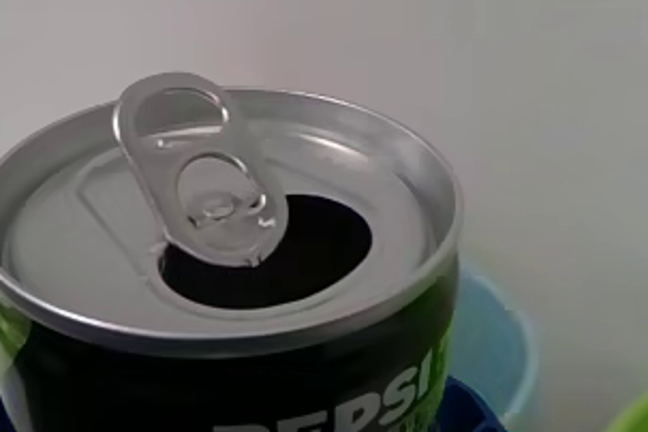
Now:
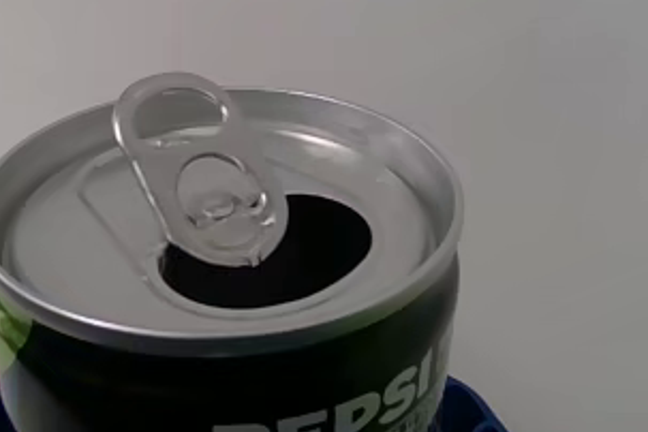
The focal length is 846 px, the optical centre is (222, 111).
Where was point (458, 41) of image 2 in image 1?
out of view
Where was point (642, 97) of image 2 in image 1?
[538, 2]
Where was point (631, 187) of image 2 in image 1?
[538, 61]
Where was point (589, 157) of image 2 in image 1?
[512, 46]
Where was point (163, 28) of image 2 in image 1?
[229, 0]
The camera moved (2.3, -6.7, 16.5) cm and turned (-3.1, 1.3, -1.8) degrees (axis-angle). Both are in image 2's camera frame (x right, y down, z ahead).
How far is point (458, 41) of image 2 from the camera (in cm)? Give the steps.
In image 1: out of view, so can't triangulate
Estimated depth ≈ 29.0 cm
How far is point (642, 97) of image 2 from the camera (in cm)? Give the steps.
In image 1: (538, 2)
Lens distortion: small
Without the rotation = (538, 2) rotated by (3.1, -1.3, 1.8) degrees = (523, -34)
Parallax in y = -34 - 97 = -131 px
Pixels from centre = -34 - 111 = -145 px
Depth = (focal length × move down - pixels from centre × move ahead) / parallax = (846 × (-6.7) - (-145) × 16.5) / (-131) = (-5668.2 - (-2392.5)) / (-131) = -3275.7 / (-131) = 25.0 cm
